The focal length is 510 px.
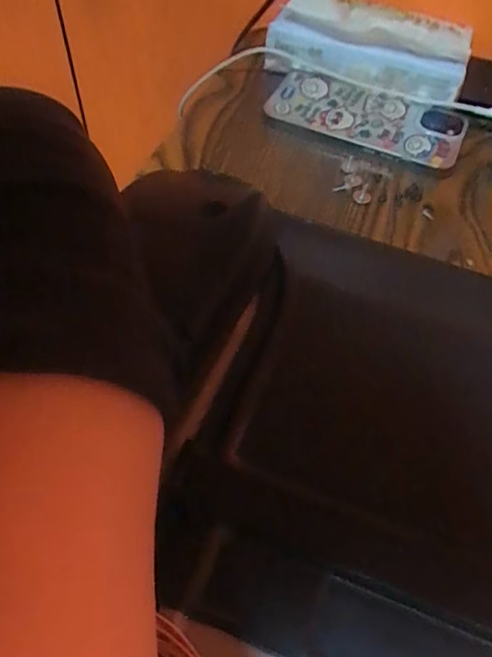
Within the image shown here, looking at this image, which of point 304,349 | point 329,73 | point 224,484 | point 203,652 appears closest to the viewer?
point 203,652

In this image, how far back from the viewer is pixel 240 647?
0.16 meters

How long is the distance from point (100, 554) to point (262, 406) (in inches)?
3.97

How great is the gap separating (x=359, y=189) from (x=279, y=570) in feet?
0.78

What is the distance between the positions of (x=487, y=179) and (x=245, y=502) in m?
0.28

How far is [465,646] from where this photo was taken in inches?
6.50

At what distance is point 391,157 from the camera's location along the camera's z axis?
13.52 inches

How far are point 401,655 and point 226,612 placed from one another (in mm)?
58

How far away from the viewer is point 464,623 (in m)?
0.17

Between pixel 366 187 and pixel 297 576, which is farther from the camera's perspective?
pixel 366 187

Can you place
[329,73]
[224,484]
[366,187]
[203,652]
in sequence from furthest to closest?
[329,73], [366,187], [224,484], [203,652]

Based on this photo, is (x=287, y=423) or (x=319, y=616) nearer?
(x=319, y=616)

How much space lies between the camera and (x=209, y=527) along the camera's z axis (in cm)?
18.1

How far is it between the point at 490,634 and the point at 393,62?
331mm

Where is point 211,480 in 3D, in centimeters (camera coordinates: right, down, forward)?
(-1.3, 5.7, 19.0)

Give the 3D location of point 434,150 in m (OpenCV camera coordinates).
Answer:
(0.127, -0.120, 0.344)

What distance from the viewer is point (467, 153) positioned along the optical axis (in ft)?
1.16

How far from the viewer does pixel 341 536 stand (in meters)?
0.18

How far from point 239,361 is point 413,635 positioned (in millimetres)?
114

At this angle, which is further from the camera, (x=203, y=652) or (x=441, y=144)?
(x=441, y=144)

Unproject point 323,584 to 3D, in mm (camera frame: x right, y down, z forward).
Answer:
(27, 88, 174)

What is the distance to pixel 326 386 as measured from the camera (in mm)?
218

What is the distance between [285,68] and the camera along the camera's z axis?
36.4 cm
